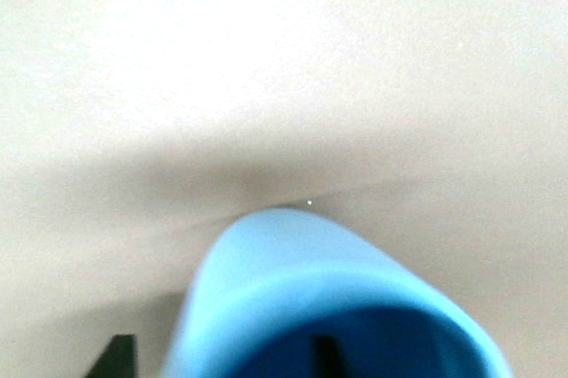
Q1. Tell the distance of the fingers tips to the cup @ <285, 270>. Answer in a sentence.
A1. Distance is 49mm.

